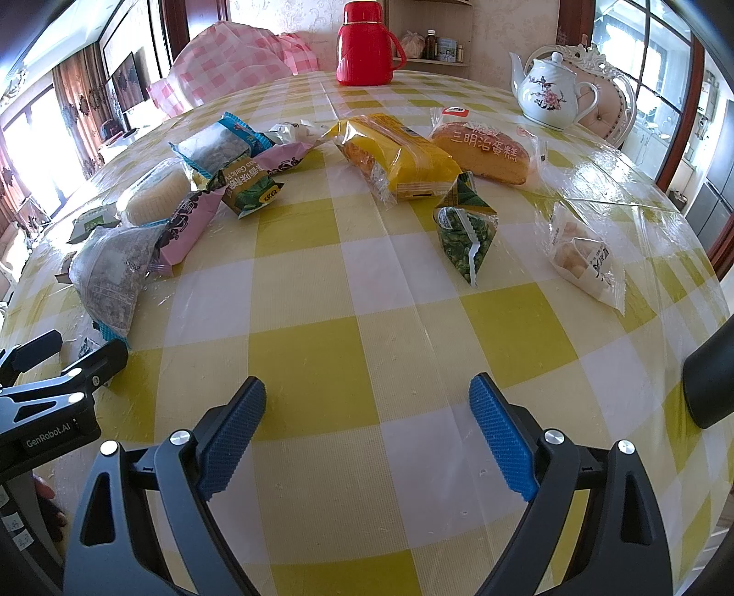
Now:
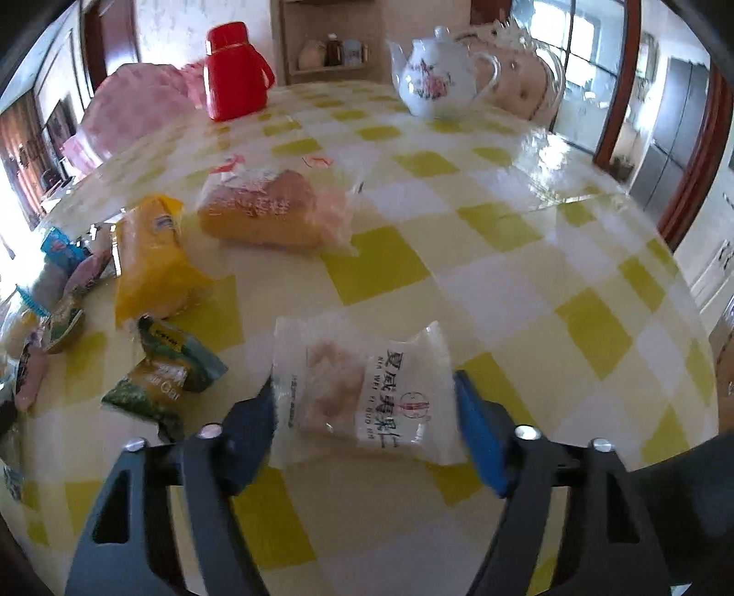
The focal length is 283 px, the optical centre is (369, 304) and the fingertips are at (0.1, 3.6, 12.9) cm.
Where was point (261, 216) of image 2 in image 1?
[496, 153]
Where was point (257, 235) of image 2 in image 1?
[476, 167]
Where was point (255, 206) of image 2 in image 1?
[494, 145]
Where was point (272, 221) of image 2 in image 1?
[501, 159]
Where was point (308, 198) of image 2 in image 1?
[526, 152]
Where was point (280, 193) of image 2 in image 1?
[507, 142]
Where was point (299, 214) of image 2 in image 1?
[523, 161]
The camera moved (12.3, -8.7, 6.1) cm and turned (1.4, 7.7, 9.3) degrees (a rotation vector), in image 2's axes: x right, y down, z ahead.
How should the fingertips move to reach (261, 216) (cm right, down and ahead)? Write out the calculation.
Same point in image 1: (496, 153)
Lens distortion: too large to triangulate
Depth by eye ≈ 15.3 cm
Right of the camera ≈ -6.4 cm
Down from the camera ≈ -5.3 cm
Offset = (right, down, depth) − fingertips = (-6.4, -5.3, 15.3) − (0.1, 3.6, 12.9) = (-6.5, -8.9, 2.4) cm
Between the fingers? no
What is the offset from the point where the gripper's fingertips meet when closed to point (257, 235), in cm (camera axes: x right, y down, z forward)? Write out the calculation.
Same point in image 1: (476, 167)
Lens distortion: too large to triangulate
Depth by eye ≈ 16.6 cm
Right of the camera ≈ -7.2 cm
Down from the camera ≈ -4.4 cm
Offset = (right, down, depth) − fingertips = (-7.2, -4.4, 16.6) − (0.1, 3.6, 12.9) = (-7.3, -8.0, 3.7) cm
Between the fingers? no
